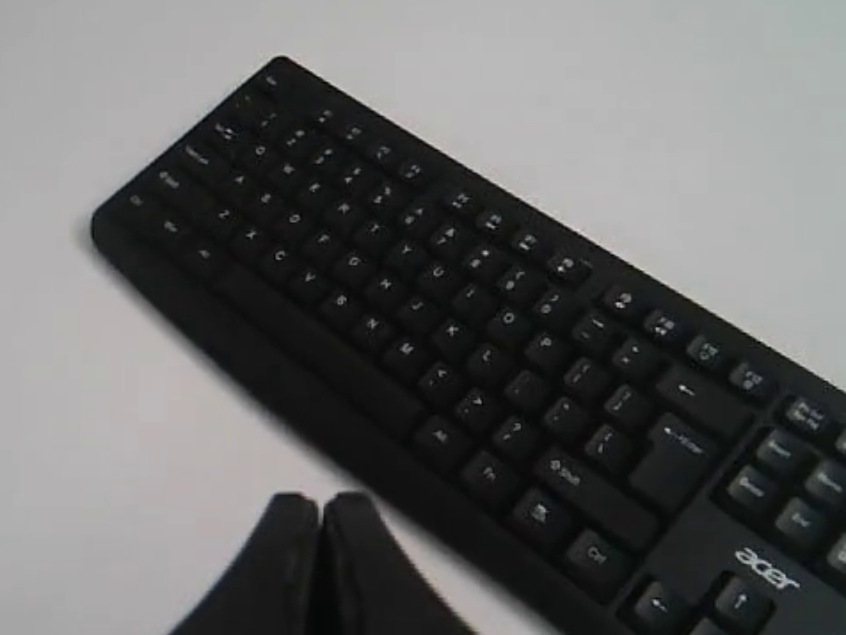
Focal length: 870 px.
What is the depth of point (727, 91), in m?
0.445
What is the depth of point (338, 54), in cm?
48.5
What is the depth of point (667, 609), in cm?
31.2
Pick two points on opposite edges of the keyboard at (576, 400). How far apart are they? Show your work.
True size ≈ 14.3 cm
Edges: (459, 550), (666, 285)
Size in pixels = √((666 - 459)² + (550 - 285)²) = 336 px
